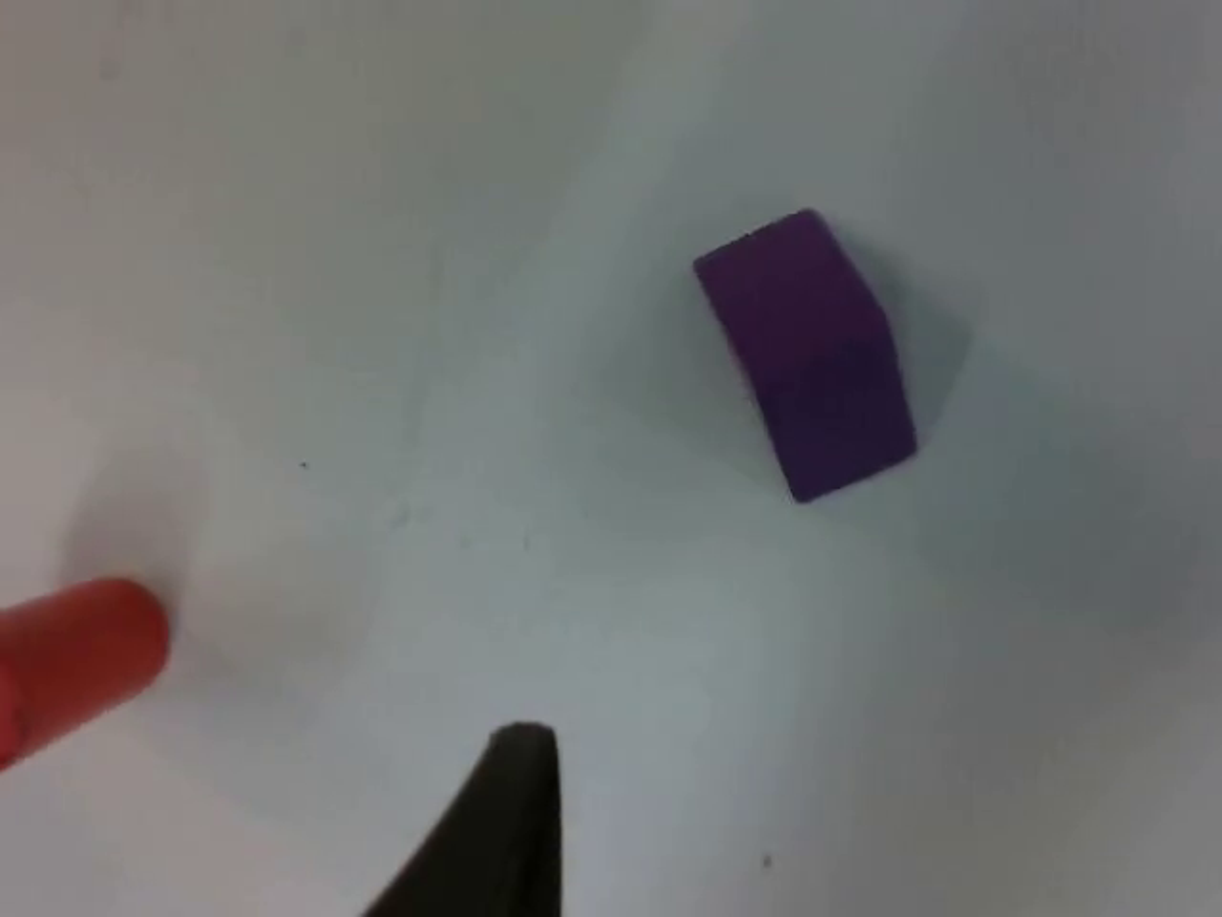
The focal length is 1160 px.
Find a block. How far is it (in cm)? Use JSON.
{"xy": [806, 356], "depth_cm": 22.4}
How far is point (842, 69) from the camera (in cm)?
25.9
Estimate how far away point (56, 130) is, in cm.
27.2
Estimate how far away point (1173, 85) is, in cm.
25.4
